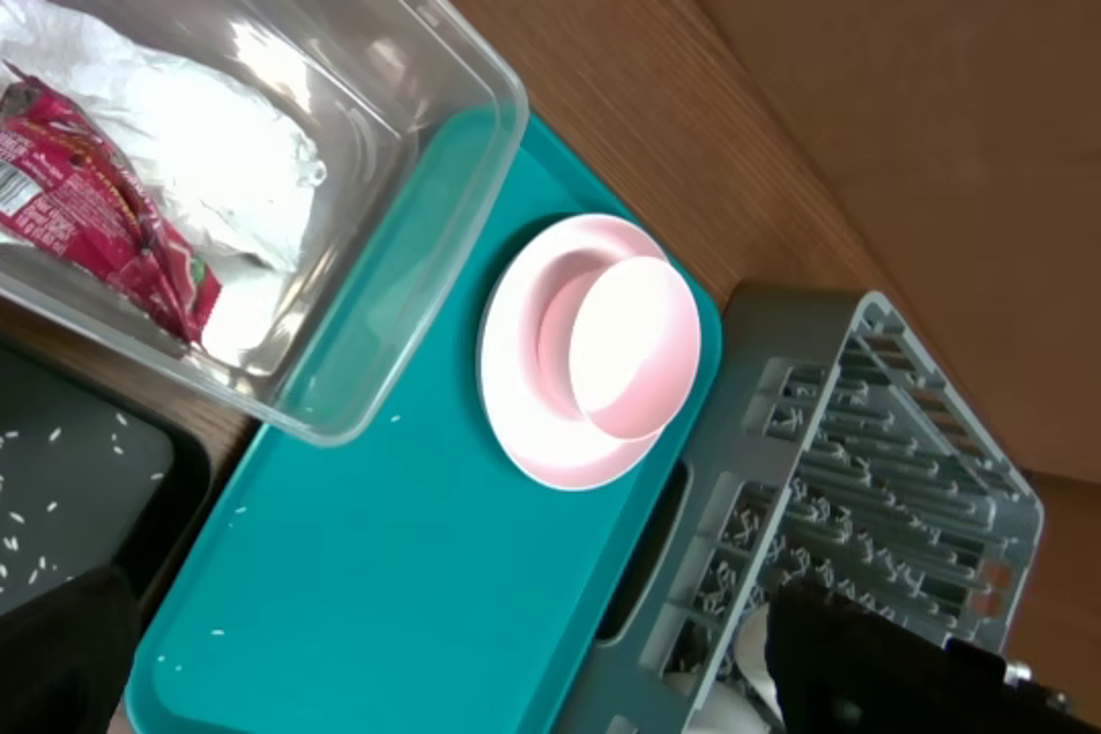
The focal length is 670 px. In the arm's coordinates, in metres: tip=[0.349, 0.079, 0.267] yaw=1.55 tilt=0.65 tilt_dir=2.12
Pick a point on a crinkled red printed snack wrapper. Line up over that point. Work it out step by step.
Crinkled red printed snack wrapper: at (51, 182)
Spot straight below the gripper: (156, 377)
Gap right in the image ≈ -0.041 m
Gap up in the image ≈ 0.084 m
Image right, in the arm's axes = (cos(yaw), sin(yaw)) = (cos(1.55), sin(1.55)) = (0.021, 1.000)
Image up, in the arm's axes = (-sin(yaw), cos(yaw)) = (-1.000, 0.021)
Move = gap right × image right + gap up × image up = -0.041 × (0.021, 1.000) + 0.084 × (-1.000, 0.021) = (-0.085, -0.039) m
Goal = tip + move = (0.349, 0.079) + (-0.085, -0.039) = (0.264, 0.040) m
Length of the move = √((-0.085)² + (-0.039)²) = 0.094 m
Lined up already (within 0.02 m)? 0.094 ≥ 0.02, so no
